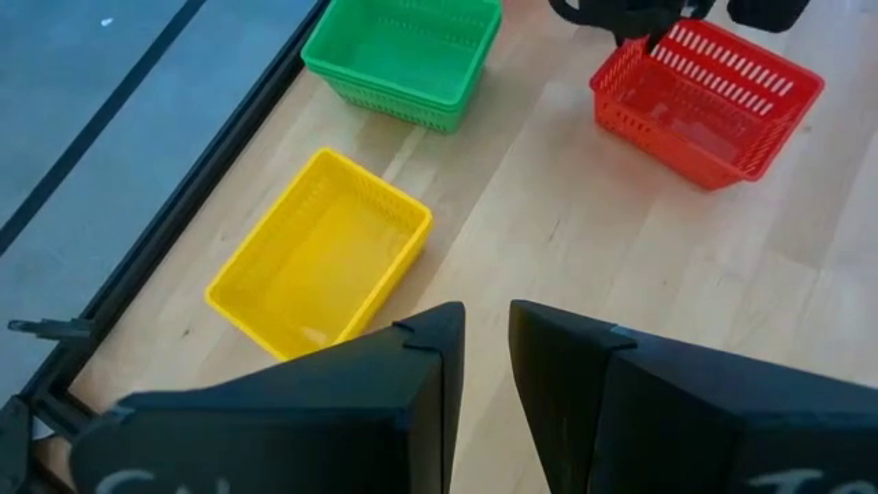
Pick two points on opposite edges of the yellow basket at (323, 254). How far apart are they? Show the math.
Actual span ~ 15.0 cm
Edge pixels: (257, 344), (385, 181)
Span in the image = sqrt((385 - 257)**2 + (344 - 181)**2) = 207 px
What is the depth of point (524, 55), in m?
0.463
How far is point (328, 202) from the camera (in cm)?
39.1
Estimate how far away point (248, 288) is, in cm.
35.3
